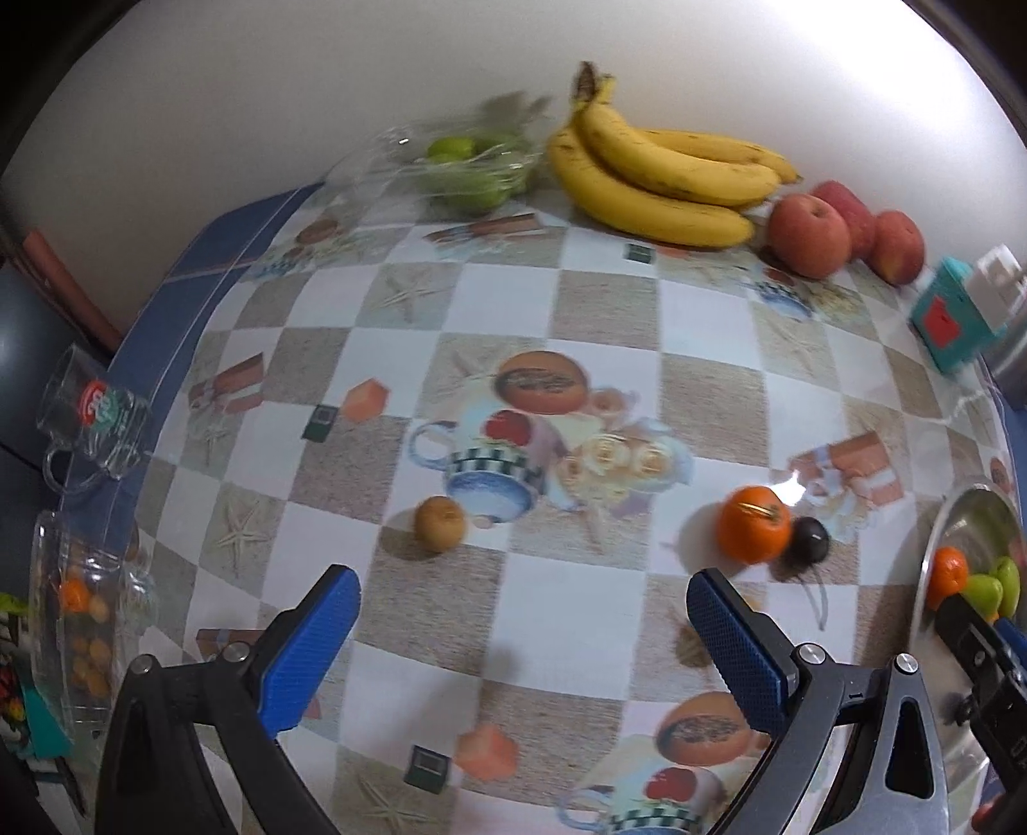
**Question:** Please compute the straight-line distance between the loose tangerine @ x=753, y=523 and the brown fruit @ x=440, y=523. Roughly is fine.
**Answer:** 134 millimetres

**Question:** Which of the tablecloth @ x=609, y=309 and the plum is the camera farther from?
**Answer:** the tablecloth

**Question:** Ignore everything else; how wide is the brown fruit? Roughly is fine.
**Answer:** 23 millimetres

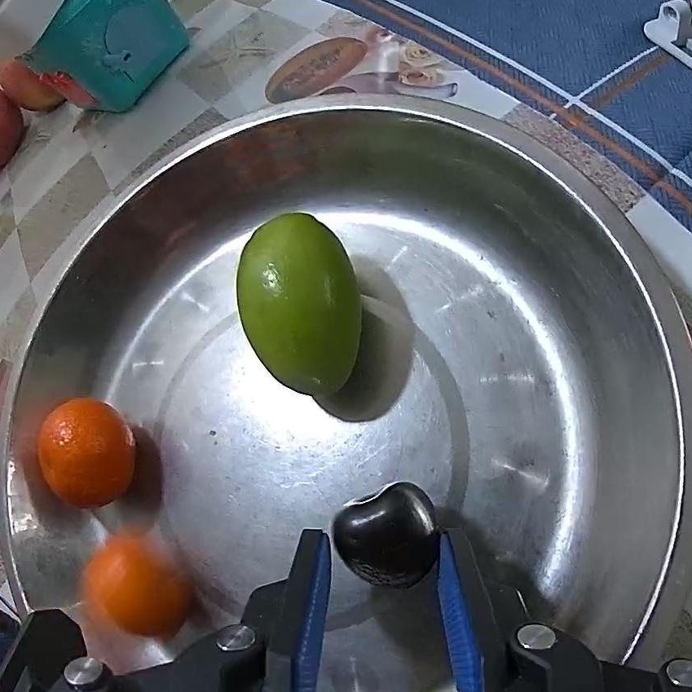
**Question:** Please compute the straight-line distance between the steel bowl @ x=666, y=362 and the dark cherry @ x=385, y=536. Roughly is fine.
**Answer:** 77 millimetres

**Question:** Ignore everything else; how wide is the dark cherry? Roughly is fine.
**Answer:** 25 millimetres

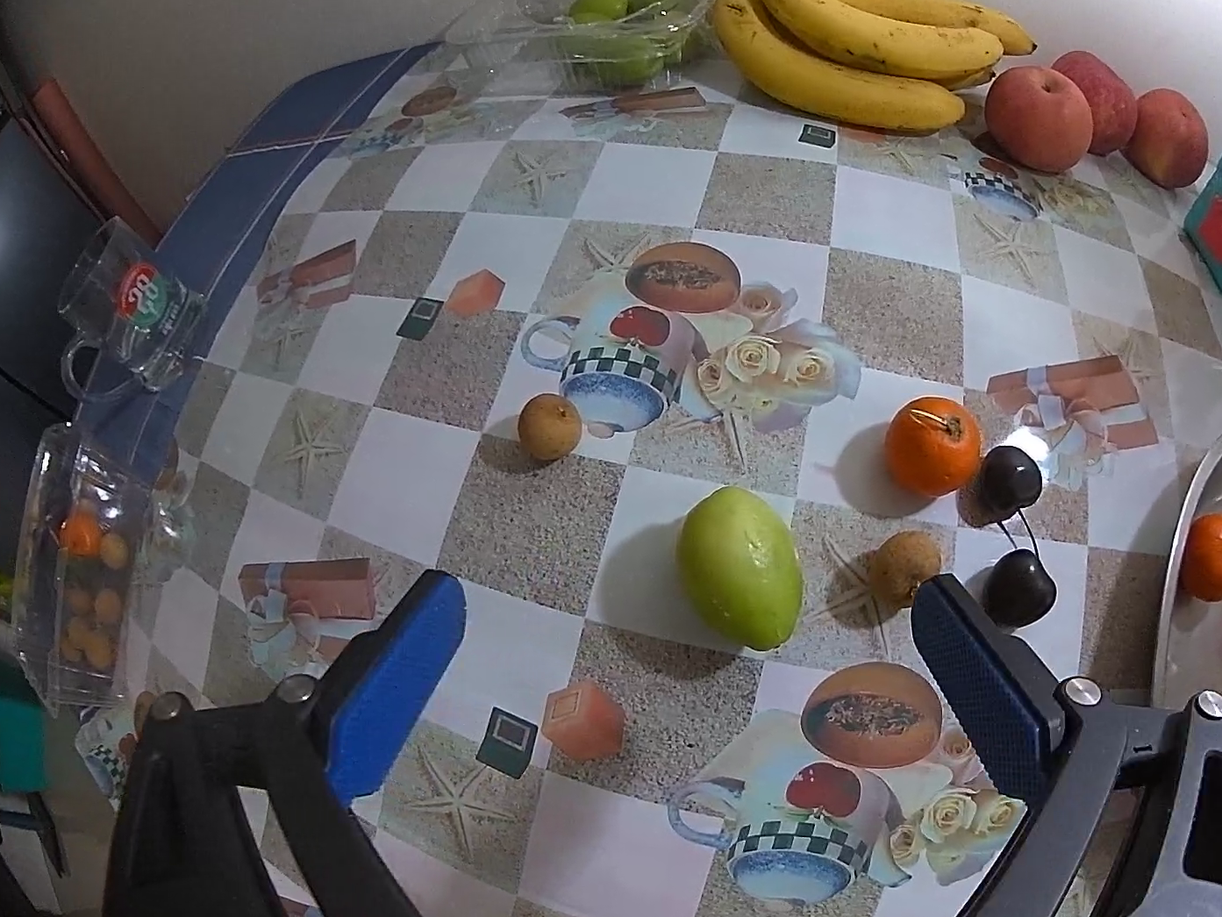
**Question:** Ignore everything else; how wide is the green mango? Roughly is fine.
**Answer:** 37 millimetres

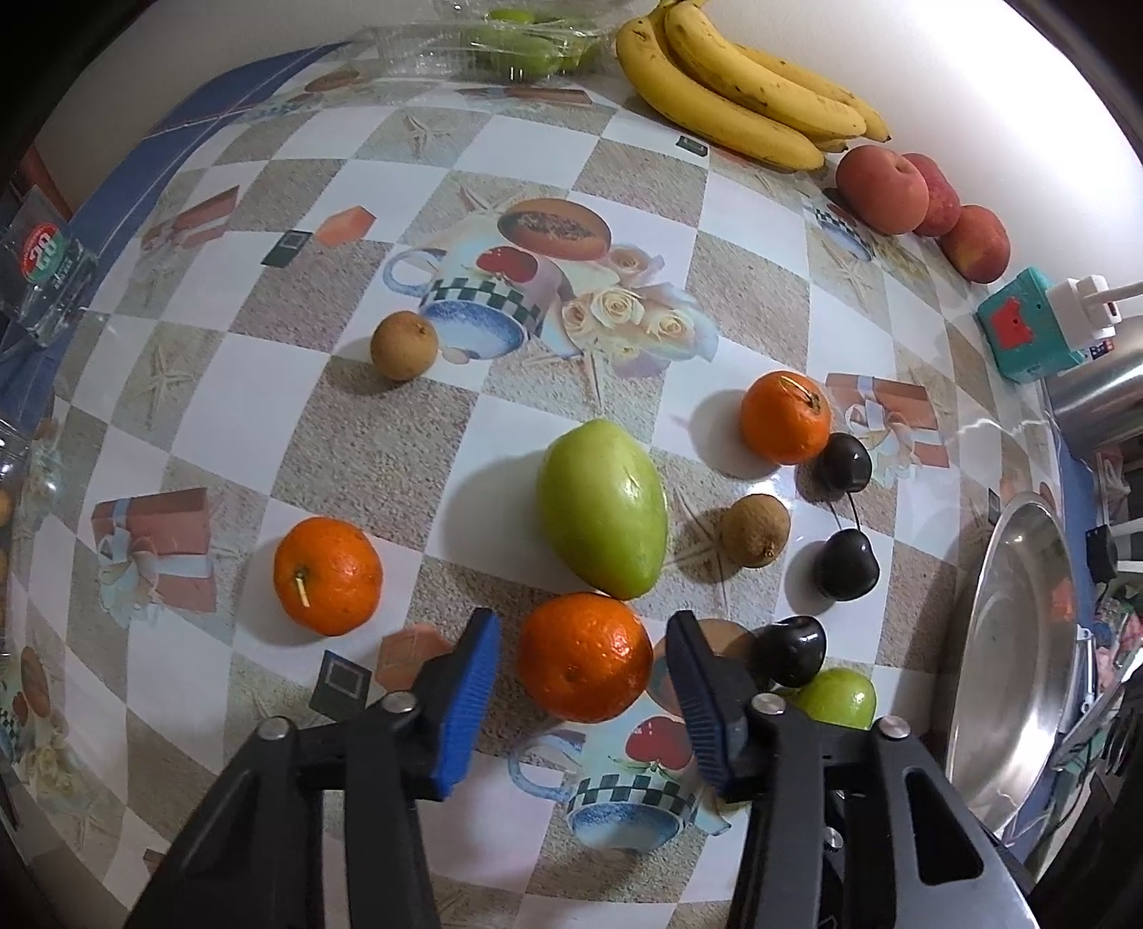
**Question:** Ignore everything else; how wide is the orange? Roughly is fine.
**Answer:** 37 millimetres

